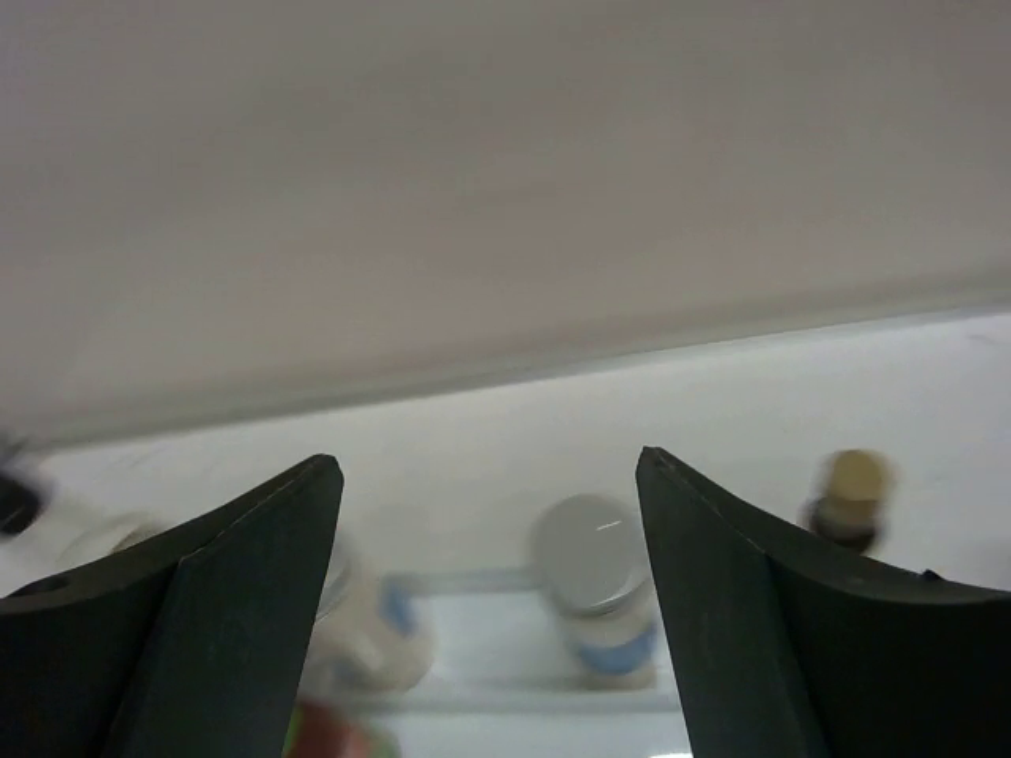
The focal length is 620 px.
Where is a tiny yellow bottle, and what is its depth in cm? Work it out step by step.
Location: (847, 493)
Edges: (819, 484), (880, 507)
Span in the image = sqrt((880 - 819)^2 + (507 - 484)^2) = 65 px
True span ≈ 2.9 cm
Depth = focal length * true span / span in the image = 620 * 2.9 / 65 = 27.7 cm
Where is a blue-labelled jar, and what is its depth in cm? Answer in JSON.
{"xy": [593, 577], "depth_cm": 28.3}
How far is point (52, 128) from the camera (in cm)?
43.6
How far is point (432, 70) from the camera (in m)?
0.39
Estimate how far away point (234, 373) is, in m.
0.65
